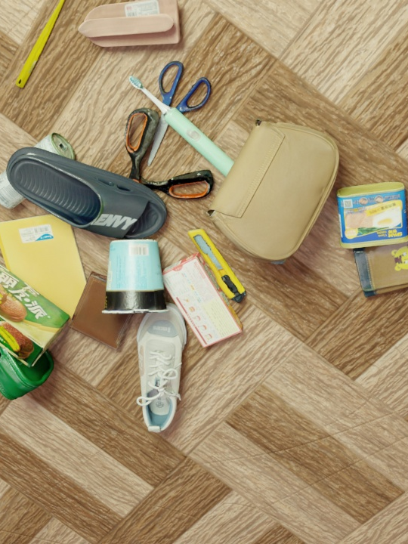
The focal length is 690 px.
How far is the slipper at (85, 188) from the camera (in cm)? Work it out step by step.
Opposite edges: (5, 170), (164, 223)
Actual span across the view ~ 26.5 cm
Apparent span = sqrt((164 - 5)**2 + (223 - 170)**2) = 168 px
Distance = focal length * actual span / apparent span = 690 * 26.5 / 168 = 108.8 cm
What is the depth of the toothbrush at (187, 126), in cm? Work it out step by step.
Opposite edges: (129, 76), (230, 169)
Actual span across the view ~ 21.1 cm
Apparent span = sqrt((230 - 129)**2 + (169 - 76)**2) = 137 px
Distance = focal length * actual span / apparent span = 690 * 21.1 / 137 = 106.3 cm
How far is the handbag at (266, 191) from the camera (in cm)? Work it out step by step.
Opposite edges: (310, 128), (241, 250)
Actual span across the view ~ 20.7 cm
Apparent span = sqrt((310 - 241)**2 + (250 - 128)**2) = 140 px
Distance = focal length * actual span / apparent span = 690 * 20.7 / 140 = 102.0 cm
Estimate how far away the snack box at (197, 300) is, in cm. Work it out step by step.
Opposite edges: (176, 262), (224, 339)
Actual span across the view ~ 15.5 cm
Apparent span = sqrt((224 - 176)**2 + (339 - 262)**2) = 91 px
Distance = focal length * actual span / apparent span = 690 * 15.5 / 91 = 117.5 cm
